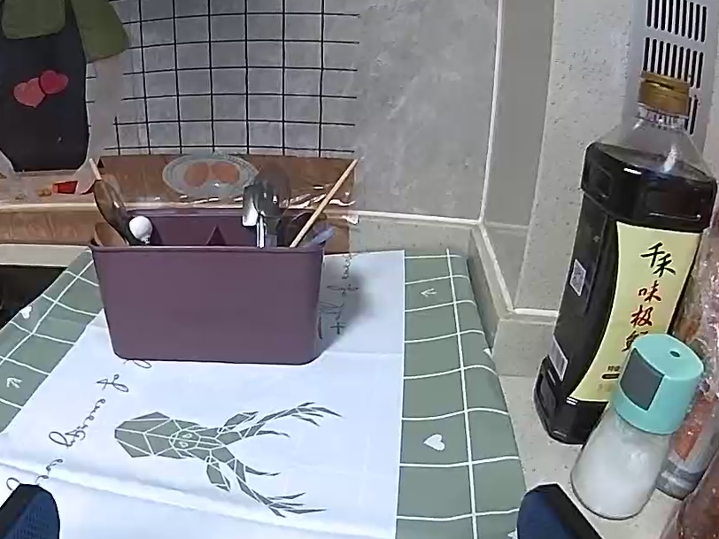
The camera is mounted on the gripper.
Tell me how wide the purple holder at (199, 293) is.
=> 17.8 cm.
